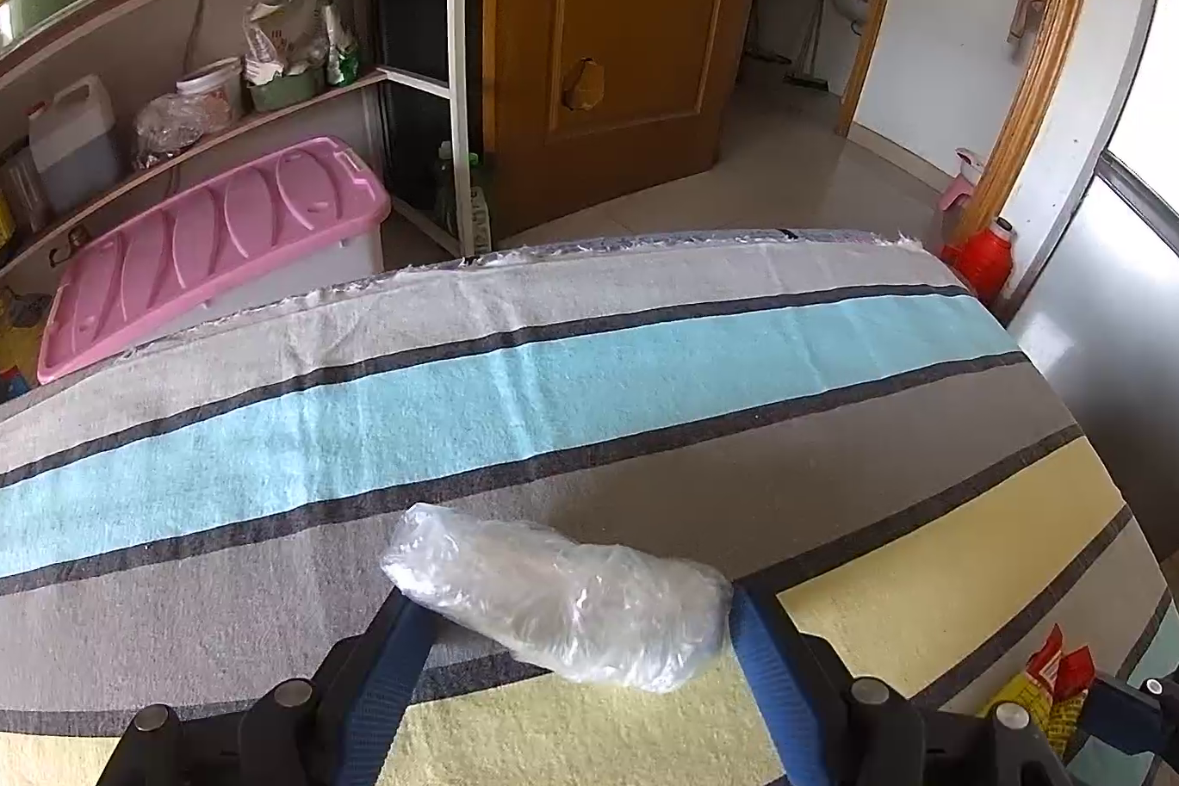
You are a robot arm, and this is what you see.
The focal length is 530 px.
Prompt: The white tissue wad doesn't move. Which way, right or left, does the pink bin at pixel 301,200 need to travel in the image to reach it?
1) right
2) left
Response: 1

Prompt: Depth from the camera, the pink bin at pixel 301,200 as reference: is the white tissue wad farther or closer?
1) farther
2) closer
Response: 2

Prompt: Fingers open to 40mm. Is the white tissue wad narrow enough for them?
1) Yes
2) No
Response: 1

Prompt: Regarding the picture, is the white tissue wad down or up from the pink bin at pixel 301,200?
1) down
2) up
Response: 1

